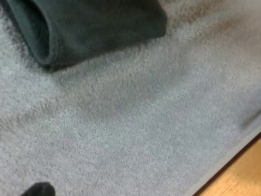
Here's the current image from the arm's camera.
<question>At what distance from the camera does the white mat at <134, 132> appear?</question>
<answer>14.3 inches</answer>
<question>Of the point at <175, 74> and the point at <37, 168>, which sits deeper in the scene?</question>
<answer>the point at <175, 74></answer>
<question>What's the distance to the point at <83, 102> from the camera position?</question>
<answer>13.7 inches</answer>
<question>Does the point at <105, 84> or the point at <231, 121> sit farther from the camera?</question>
<answer>the point at <231, 121></answer>
<question>What's the camera depth reading for the point at <112, 67>?</question>
<answer>14.6 inches</answer>
<question>need distance the point at <83, 102> to the white mat at <134, 132></question>
<answer>2.1 inches</answer>
<question>Please determine how far apart the point at <93, 97> and the point at <175, 74> are.</question>
<answer>3.8 inches</answer>
